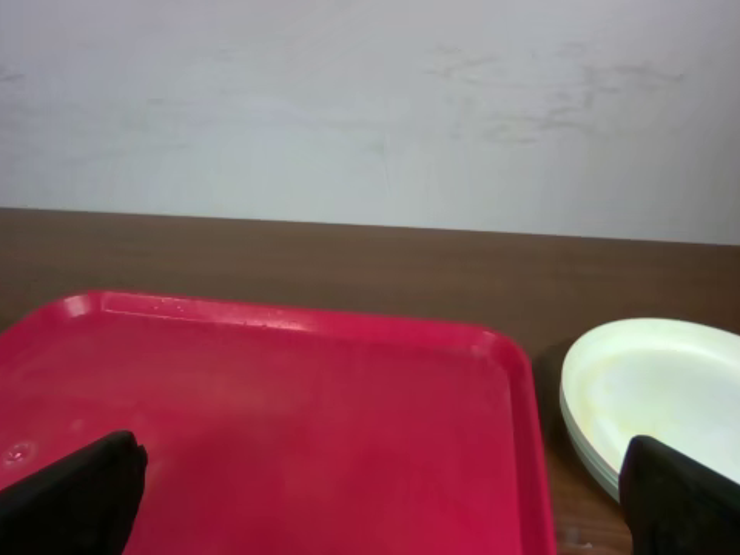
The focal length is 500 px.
quick check: the white plate seen at x=669, y=380 left or right of the tool tip
Answer in JSON. -> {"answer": "right"}
Along the gripper's pointing direction, would the white plate seen at x=669, y=380 lie beyond a 15 cm advance? Answer in JSON. -> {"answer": true}
